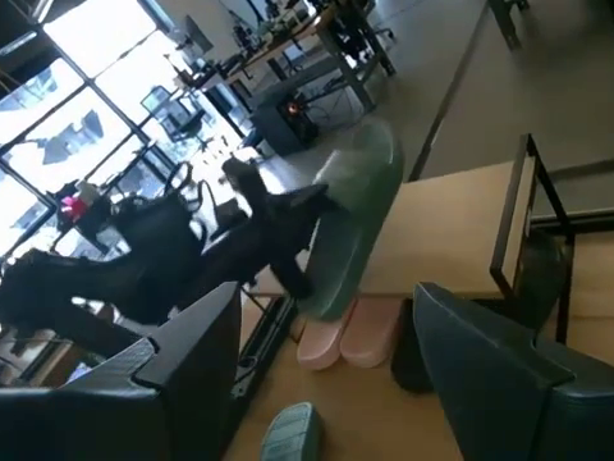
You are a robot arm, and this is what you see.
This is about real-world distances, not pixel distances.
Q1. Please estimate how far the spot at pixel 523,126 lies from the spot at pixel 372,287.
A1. Between the spot at pixel 523,126 and the spot at pixel 372,287, the distance is 1.99 meters.

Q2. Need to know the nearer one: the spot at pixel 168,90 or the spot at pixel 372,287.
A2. Out of the spot at pixel 168,90 and the spot at pixel 372,287, closest to the camera is the spot at pixel 372,287.

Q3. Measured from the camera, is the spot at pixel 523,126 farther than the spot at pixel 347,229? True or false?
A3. True.

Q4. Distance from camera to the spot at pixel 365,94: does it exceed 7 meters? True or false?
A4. False.

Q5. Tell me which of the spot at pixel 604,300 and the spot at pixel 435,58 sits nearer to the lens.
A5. Between the spot at pixel 604,300 and the spot at pixel 435,58, the one that comes first in depth is the spot at pixel 604,300.

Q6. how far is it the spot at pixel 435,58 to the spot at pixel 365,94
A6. The estimated distance from the spot at pixel 365,94 to the spot at pixel 435,58 is 0.61 meters.

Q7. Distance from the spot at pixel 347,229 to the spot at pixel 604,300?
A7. The distance of the spot at pixel 604,300 from the spot at pixel 347,229 is about 0.31 meters.

